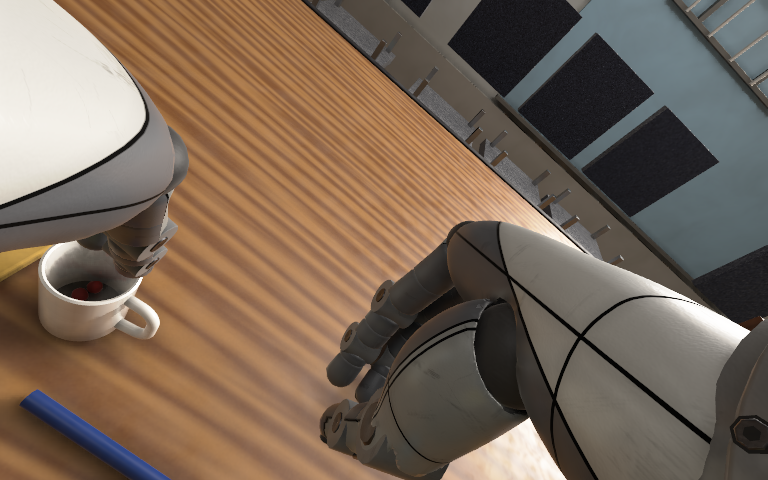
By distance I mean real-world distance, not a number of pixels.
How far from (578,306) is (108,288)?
0.48 m

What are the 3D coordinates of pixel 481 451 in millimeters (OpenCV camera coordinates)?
(157, 340, 596)

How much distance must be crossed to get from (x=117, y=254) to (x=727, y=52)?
3.67 m

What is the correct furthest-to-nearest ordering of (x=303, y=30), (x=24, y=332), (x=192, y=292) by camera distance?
(x=303, y=30), (x=192, y=292), (x=24, y=332)

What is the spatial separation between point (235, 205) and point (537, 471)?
0.68 metres

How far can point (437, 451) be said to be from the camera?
0.09 m

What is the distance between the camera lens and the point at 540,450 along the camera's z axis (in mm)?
681

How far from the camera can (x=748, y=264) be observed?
229.1 centimetres

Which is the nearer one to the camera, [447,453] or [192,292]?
[447,453]

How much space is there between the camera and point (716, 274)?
2.39 m

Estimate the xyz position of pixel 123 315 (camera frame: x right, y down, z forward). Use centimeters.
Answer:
(-26.7, 7.7, 37.9)

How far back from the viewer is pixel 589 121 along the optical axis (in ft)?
7.42

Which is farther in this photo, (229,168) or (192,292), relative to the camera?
(229,168)

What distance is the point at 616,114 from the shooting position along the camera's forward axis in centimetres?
220.3

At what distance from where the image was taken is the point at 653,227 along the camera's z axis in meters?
3.38

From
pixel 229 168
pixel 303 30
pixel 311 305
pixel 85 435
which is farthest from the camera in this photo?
pixel 303 30

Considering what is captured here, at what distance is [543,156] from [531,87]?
605 mm

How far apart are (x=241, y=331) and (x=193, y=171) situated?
0.893 ft

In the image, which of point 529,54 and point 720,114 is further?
point 720,114

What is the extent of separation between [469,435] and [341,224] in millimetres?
643

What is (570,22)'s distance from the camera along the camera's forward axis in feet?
6.62

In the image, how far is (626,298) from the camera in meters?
0.07

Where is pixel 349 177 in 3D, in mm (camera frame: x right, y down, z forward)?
(-77, -140, 828)
